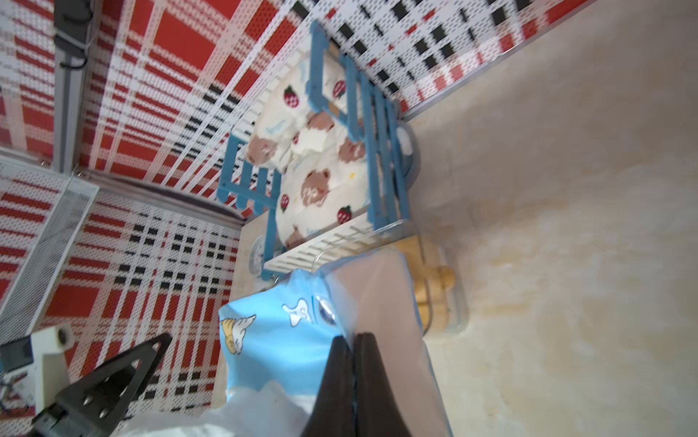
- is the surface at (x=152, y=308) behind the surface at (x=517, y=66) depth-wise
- Yep
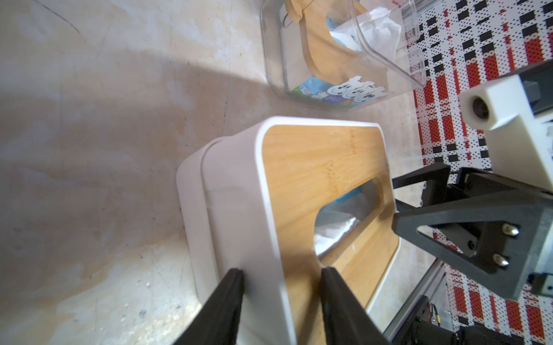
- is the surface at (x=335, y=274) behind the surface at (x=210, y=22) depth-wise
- Nope
